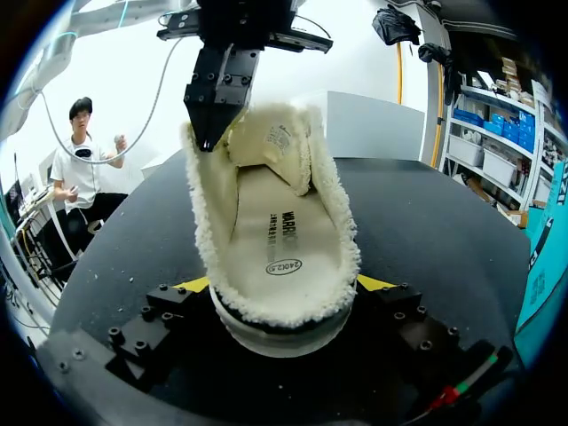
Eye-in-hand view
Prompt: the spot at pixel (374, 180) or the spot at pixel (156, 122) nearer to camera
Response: The spot at pixel (374, 180)

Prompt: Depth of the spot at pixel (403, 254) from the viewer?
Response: About 0.132 m

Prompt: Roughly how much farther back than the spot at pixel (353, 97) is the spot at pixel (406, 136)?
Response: About 0.063 m

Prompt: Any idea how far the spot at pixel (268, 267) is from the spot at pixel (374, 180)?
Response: About 0.241 m

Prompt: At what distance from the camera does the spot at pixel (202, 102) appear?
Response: About 0.098 m

